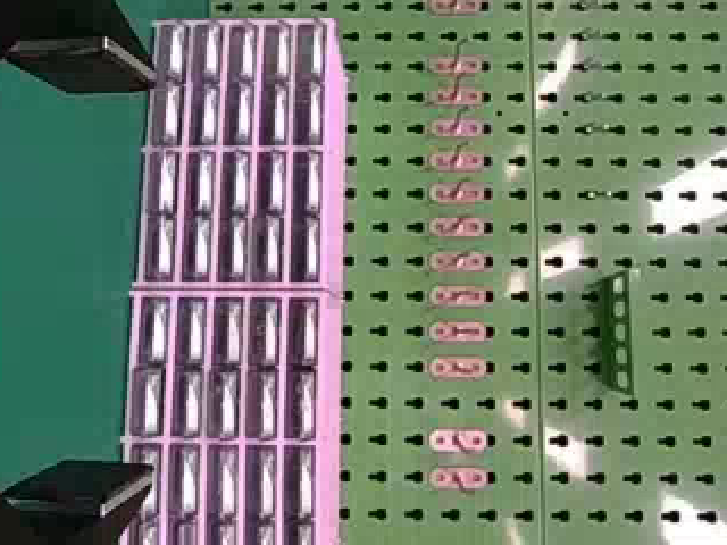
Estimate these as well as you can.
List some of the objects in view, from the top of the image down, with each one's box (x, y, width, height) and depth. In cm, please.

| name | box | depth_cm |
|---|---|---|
| pink pegboard hook | [429, 57, 57, 18] | 73.9 |
| pink pegboard hook | [429, 73, 57, 34] | 73.3 |
| pink pegboard hook | [429, 111, 57, 28] | 72.7 |
| pink pegboard hook | [429, 141, 57, 32] | 72.1 |
| pink pegboard hook | [429, 177, 62, 27] | 71.5 |
| pink pegboard hook | [429, 216, 62, 22] | 70.9 |
| pink pegboard hook | [429, 250, 62, 22] | 70.4 |
| pink pegboard hook | [432, 286, 61, 21] | 69.8 |
| pink pegboard hook | [429, 322, 62, 21] | 69.2 |
| pink pegboard hook | [429, 357, 59, 22] | 68.6 |
| pink pegboard hook | [429, 429, 59, 25] | 67.2 |
| pink pegboard hook | [429, 468, 62, 25] | 66.5 |

